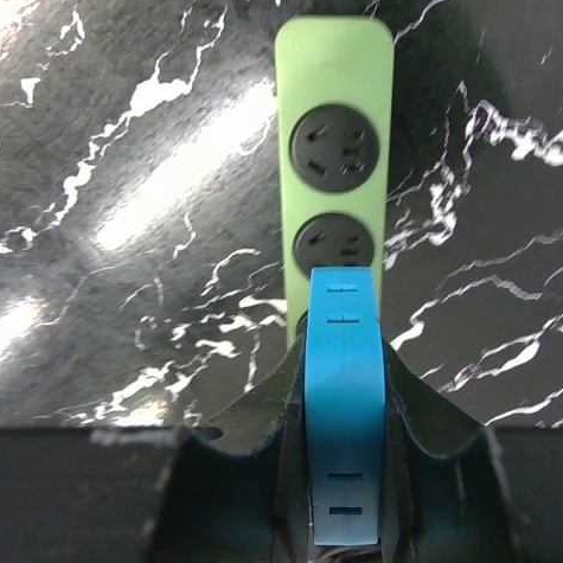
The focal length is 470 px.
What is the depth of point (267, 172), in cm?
22.2
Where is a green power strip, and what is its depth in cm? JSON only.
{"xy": [332, 59], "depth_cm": 17.5}
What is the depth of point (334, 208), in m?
0.202
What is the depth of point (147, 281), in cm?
24.6
